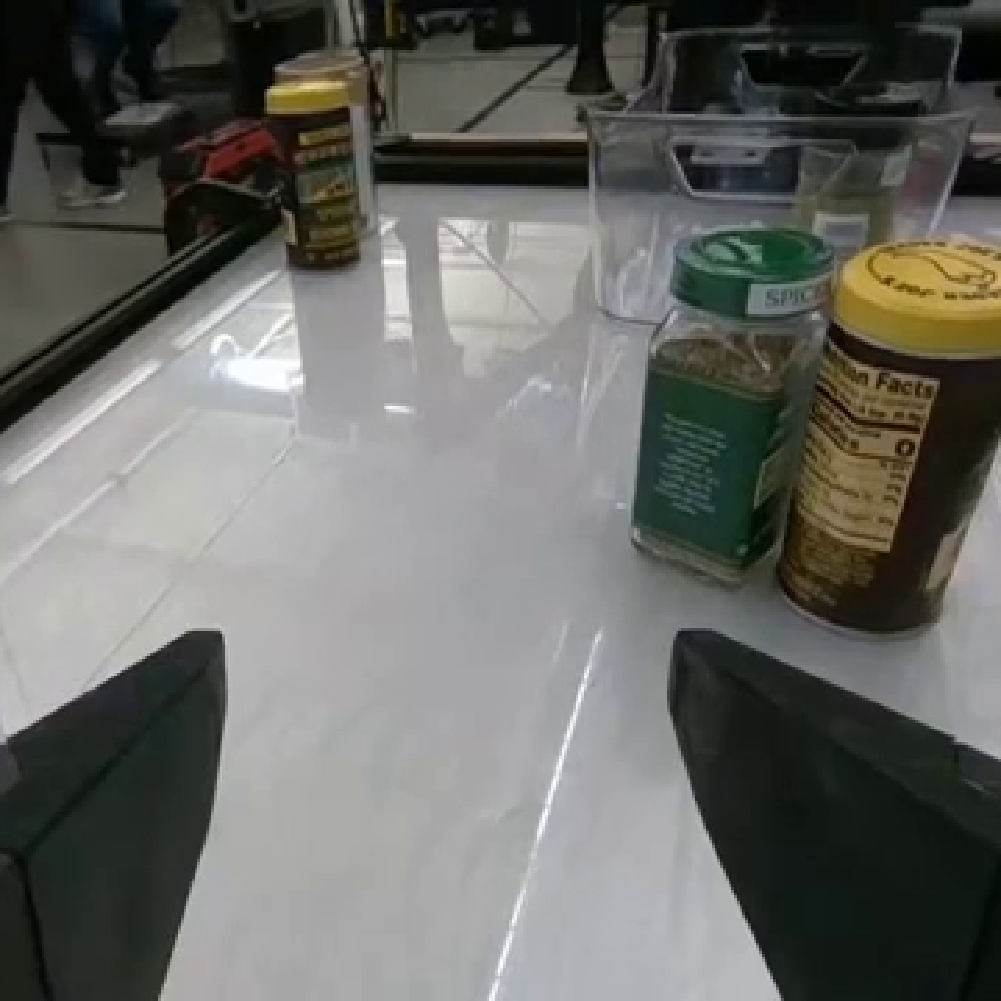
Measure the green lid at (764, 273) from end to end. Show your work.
True size: about 4.1 cm
Opposite edges: (674, 273), (829, 273)
Size in the image = 829 - 674 = 155 px
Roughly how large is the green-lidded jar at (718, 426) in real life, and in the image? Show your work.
True size: about 11.0 cm
Opposite edges: (689, 570), (760, 229)
Size in the image = sqrt((760 - 689)^2 + (570 - 229)^2) = 348 px
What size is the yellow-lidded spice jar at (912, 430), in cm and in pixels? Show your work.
True size: about 11.5 cm
Opposite edges: (868, 631), (955, 240)
Size in the image = sqrt((955 - 868)^2 + (631 - 240)^2) = 401 px
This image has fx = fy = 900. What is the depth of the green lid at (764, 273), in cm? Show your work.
Distance = focal length * true size / size in the image = 900 * 4.1 / 155 = 23.8 cm
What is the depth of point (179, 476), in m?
0.39
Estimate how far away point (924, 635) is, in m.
0.28
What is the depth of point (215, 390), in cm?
45.6
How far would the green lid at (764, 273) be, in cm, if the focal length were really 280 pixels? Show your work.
Distance = focal length * true size / size in the image = 280 * 4.1 / 155 = 7.4 cm
